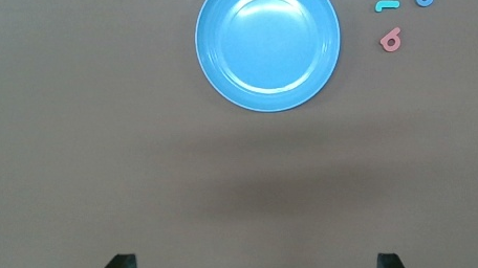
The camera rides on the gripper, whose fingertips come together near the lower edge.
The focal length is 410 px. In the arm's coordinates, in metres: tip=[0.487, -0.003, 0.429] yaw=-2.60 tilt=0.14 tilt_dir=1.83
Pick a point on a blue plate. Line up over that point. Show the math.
Blue plate: at (267, 25)
Going straight down, the gripper lands at: (288, 85)
Offset right in the image: about -0.028 m
Offset up in the image: about 0.083 m
Image right, in the arm's axes = (cos(yaw), sin(yaw)) = (cos(-2.60), sin(-2.60)) = (-0.857, -0.516)
Image up, in the arm's axes = (-sin(yaw), cos(yaw)) = (0.516, -0.857)
Move = offset right * image right + offset up * image up = -0.028 * (-0.857, -0.516) + 0.083 * (0.516, -0.857) = (0.067, -0.057) m
New position = tip + move = (0.487, -0.003) + (0.067, -0.057) = (0.554, -0.060) m
Distance to move = sqrt(0.067^2 + (-0.057)^2) = 0.088 m
Lined up to begin with (within 0.02 m)? 0.088 >= 0.02, so no
